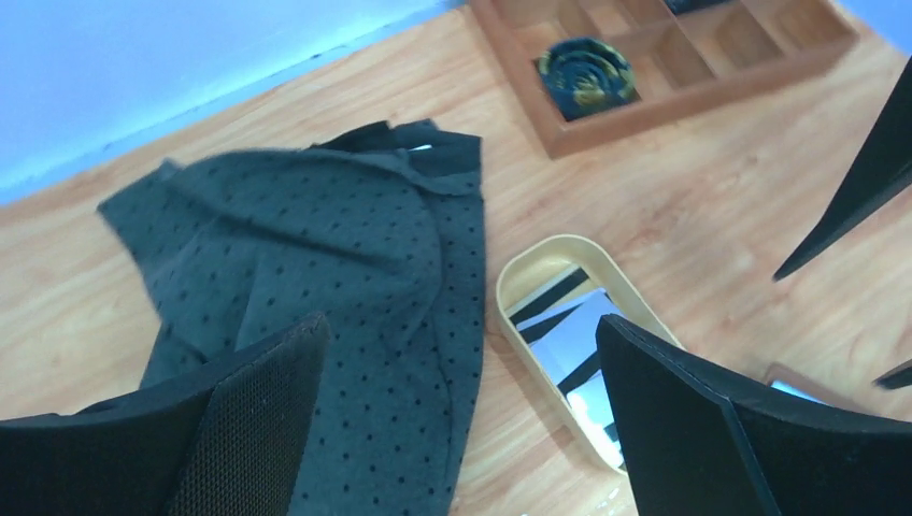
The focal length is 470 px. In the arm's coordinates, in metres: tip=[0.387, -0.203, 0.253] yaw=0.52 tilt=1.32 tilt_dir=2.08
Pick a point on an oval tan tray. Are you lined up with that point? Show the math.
Oval tan tray: at (561, 252)
Going straight down, the gripper lands at: (455, 412)
Offset right in the image ~ 0.090 m
Offset up in the image ~ 0.136 m
Image right, in the arm's axes = (cos(yaw), sin(yaw)) = (cos(0.52), sin(0.52)) = (0.868, 0.497)
Image up, in the arm's axes = (-sin(yaw), cos(yaw)) = (-0.497, 0.868)
Move = offset right * image right + offset up * image up = 0.090 * (0.868, 0.497) + 0.136 * (-0.497, 0.868) = (0.011, 0.163) m
New position = tip + move = (0.387, -0.203) + (0.011, 0.163) = (0.398, -0.040) m
Distance to move = sqrt(0.011**2 + 0.163**2) = 0.163 m
Lined up (within 0.02 m)? 0.163 >= 0.02, so no
